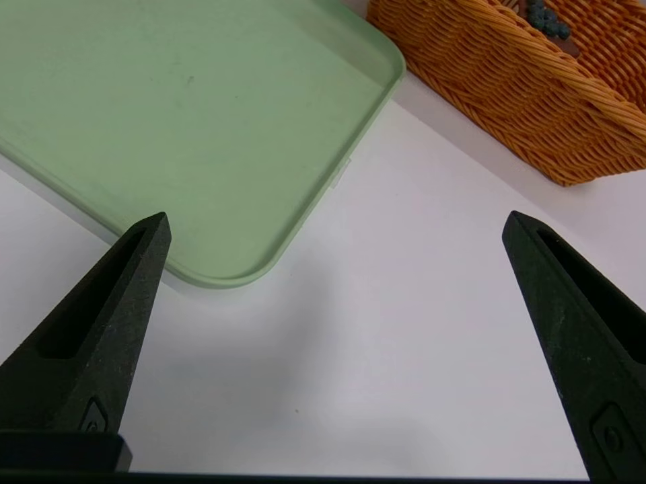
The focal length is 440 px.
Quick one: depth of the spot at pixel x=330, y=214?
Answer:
Relative to the camera, the spot at pixel x=330, y=214 sits at a depth of 26.4 cm.
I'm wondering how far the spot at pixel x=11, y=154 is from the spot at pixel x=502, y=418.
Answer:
Going straight from the spot at pixel x=502, y=418 to the spot at pixel x=11, y=154 covers 28.8 cm.
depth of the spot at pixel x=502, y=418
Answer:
In camera coordinates, the spot at pixel x=502, y=418 has a depth of 24.6 cm.
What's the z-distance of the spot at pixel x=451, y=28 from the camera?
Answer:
The camera sees the spot at pixel x=451, y=28 at a depth of 31.7 cm.
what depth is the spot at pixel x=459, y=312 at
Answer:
From the viewpoint of this photo, the spot at pixel x=459, y=312 is 26.9 cm away.
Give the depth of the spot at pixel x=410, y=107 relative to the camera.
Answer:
In camera coordinates, the spot at pixel x=410, y=107 has a depth of 34.7 cm.
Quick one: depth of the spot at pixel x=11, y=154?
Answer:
In camera coordinates, the spot at pixel x=11, y=154 has a depth of 19.8 cm.
